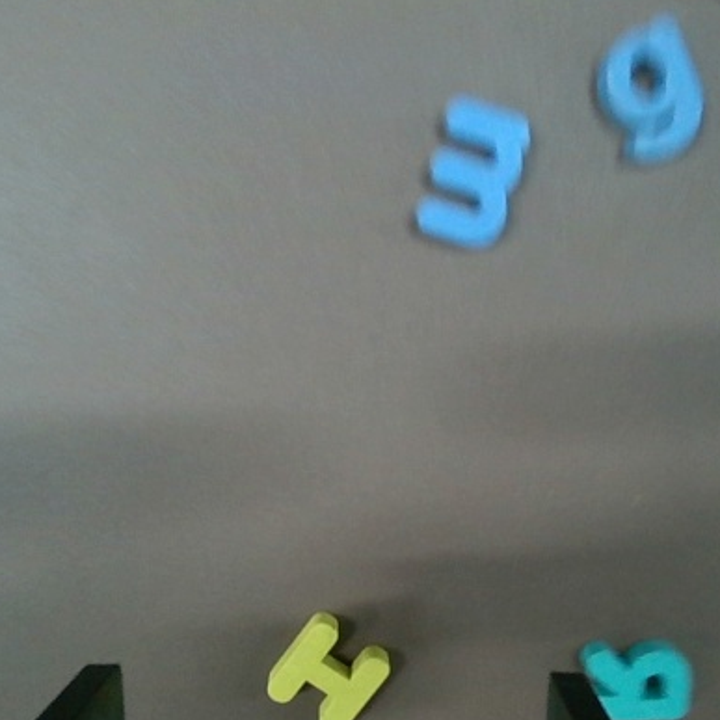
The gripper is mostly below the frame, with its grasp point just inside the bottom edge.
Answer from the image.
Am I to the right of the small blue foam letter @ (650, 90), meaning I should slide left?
No

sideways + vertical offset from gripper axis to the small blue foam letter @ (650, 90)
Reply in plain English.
Aligning the claw with the small blue foam letter @ (650, 90) in the gripper's own frame takes 0.087 m right and 0.156 m up.

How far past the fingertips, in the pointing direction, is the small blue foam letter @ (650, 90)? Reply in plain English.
Moving straight along its axis, the tool tip reaches the level of the small blue foam letter @ (650, 90) after 0.054 m.

